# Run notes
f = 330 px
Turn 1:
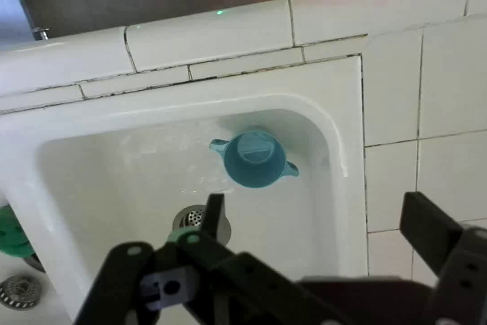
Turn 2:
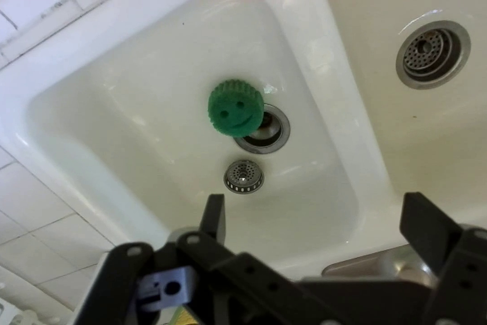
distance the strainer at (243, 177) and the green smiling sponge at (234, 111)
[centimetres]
15.4
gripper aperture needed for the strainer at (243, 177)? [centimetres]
8.1
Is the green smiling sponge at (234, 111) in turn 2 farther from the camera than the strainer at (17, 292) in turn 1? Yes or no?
No
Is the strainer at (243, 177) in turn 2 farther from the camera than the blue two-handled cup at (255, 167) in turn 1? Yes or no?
Yes
